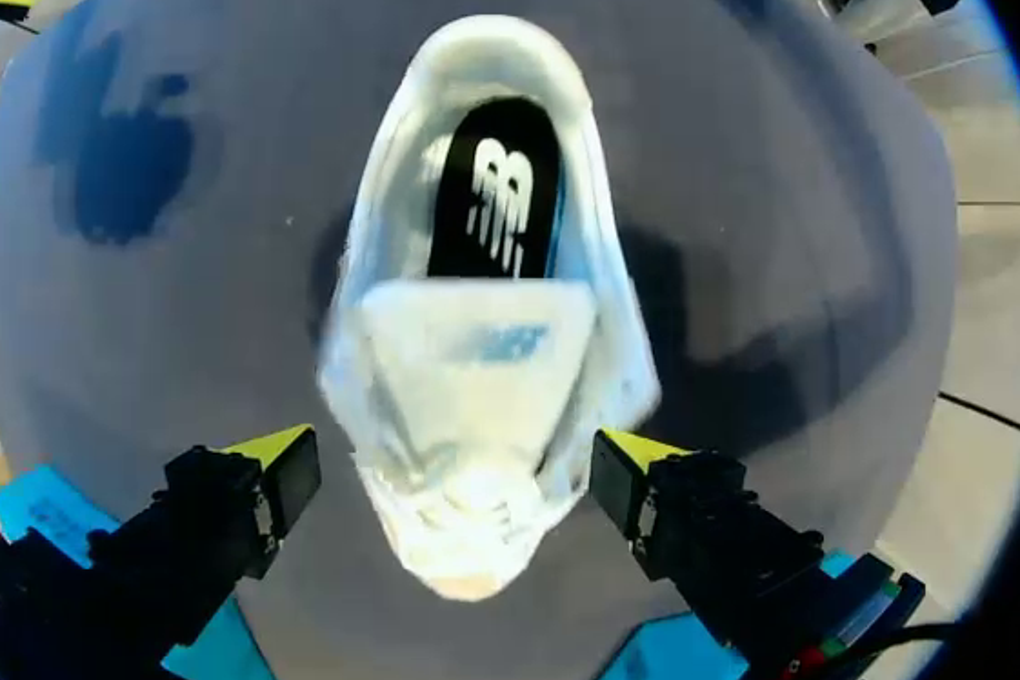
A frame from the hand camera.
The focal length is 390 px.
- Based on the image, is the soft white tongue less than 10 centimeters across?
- yes
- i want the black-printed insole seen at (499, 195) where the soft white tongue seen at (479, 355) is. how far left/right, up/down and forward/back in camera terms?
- left by 1.2 centimeters; down by 6.1 centimeters; back by 4.9 centimeters
